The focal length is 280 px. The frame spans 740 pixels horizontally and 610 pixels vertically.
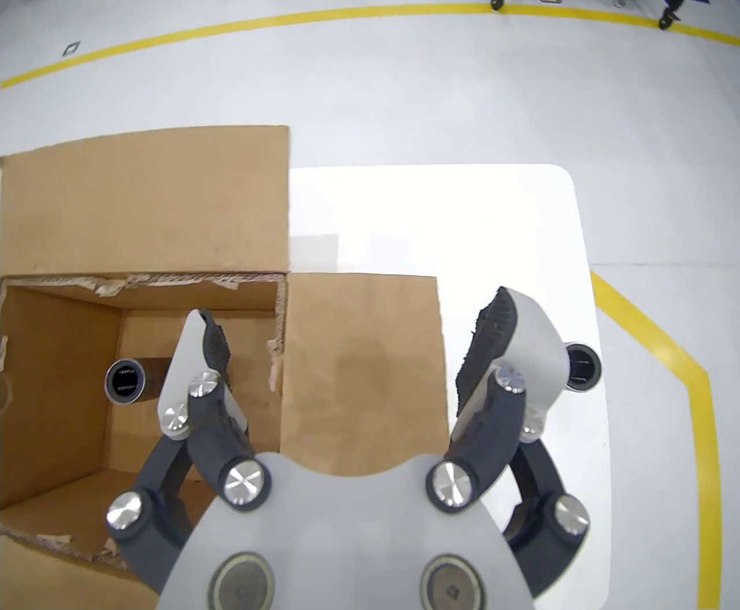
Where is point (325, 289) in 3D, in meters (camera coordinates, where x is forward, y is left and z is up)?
(0.217, 0.027, 0.004)

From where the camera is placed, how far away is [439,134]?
1179 mm

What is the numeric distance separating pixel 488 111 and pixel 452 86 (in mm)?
216

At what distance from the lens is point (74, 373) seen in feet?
1.024

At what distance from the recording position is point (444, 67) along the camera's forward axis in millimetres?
1270

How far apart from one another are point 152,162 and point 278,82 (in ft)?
4.763

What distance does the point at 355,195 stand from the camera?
41.0 centimetres

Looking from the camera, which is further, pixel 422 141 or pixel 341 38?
pixel 341 38

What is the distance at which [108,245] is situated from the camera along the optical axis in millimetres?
227

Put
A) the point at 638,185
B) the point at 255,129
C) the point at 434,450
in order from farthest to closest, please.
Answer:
1. the point at 638,185
2. the point at 255,129
3. the point at 434,450

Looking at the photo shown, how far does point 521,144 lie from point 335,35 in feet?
3.676

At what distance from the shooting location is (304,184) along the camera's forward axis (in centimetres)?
42.0

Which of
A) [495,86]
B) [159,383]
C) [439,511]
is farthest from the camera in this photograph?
[495,86]

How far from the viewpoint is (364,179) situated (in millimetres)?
413

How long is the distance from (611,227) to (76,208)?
4.782 ft

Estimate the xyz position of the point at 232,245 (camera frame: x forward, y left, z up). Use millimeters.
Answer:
(220, 102, 39)

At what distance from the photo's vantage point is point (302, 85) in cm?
130.0

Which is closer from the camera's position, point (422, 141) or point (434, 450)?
point (434, 450)

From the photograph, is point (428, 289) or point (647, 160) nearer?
point (428, 289)

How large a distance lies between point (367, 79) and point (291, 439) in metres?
1.592

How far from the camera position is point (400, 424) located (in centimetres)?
19.4

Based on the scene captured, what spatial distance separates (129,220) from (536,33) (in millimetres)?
2020

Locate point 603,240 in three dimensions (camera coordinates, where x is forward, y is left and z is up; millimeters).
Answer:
(980, -932, 209)
